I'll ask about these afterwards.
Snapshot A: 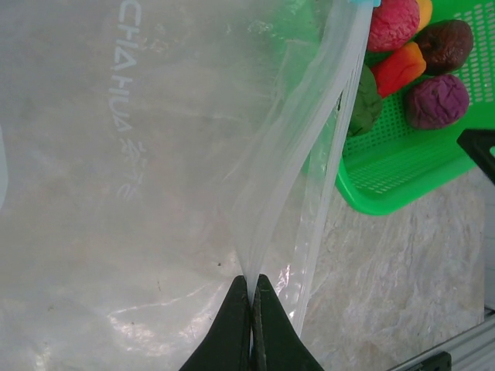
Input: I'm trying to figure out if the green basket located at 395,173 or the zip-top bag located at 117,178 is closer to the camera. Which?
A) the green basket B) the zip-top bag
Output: B
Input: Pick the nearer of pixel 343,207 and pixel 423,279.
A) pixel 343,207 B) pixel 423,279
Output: A
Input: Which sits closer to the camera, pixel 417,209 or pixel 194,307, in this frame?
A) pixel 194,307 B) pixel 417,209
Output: A
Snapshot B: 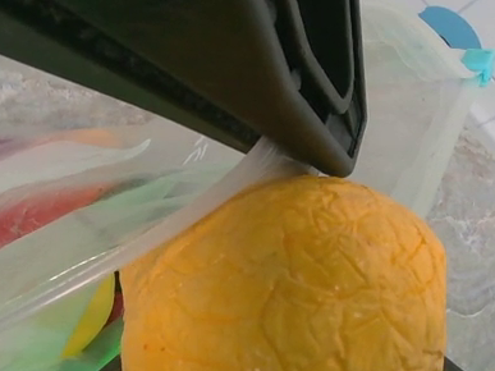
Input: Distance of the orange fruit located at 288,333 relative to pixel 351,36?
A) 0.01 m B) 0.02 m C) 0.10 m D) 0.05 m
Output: D
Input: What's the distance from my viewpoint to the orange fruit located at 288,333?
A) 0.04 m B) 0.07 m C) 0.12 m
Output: B
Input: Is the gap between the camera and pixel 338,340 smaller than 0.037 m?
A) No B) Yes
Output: A
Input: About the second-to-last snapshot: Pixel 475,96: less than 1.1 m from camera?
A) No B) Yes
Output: B
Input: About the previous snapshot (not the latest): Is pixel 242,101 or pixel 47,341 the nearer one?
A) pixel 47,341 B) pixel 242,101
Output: A
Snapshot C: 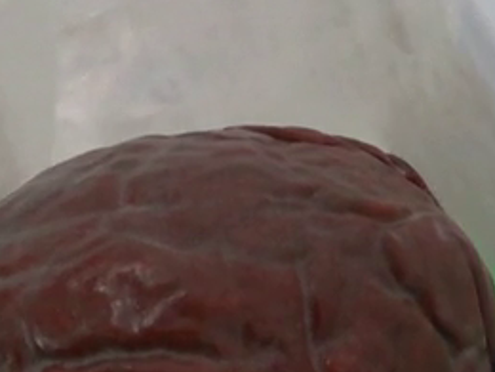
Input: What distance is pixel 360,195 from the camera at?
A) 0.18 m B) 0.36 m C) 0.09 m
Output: C
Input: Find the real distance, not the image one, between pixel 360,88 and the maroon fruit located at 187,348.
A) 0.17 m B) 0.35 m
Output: B
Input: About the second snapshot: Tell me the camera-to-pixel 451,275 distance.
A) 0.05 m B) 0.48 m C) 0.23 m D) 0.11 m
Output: B
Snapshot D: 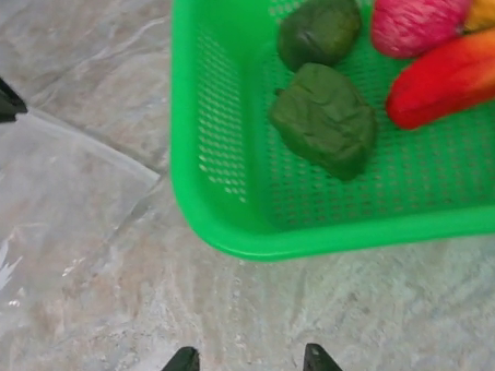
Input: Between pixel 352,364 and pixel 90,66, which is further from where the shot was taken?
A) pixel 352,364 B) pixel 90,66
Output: B
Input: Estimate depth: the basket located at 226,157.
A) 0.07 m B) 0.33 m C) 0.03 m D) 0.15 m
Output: B
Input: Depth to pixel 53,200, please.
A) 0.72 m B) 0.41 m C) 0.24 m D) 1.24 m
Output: B
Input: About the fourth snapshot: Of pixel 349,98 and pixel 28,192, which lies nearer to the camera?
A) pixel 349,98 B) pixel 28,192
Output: A
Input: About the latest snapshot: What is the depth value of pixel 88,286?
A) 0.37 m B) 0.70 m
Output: A
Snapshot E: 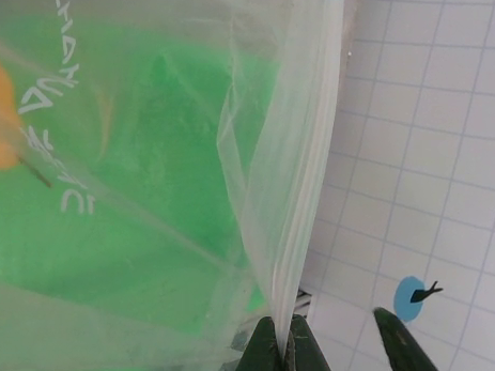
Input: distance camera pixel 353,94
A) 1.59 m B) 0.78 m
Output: B
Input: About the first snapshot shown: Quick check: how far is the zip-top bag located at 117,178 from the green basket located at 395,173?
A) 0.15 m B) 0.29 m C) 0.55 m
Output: B
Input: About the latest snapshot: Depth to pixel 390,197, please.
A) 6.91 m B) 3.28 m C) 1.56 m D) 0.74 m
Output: D
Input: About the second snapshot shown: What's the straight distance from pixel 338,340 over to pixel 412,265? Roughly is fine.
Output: 0.02 m
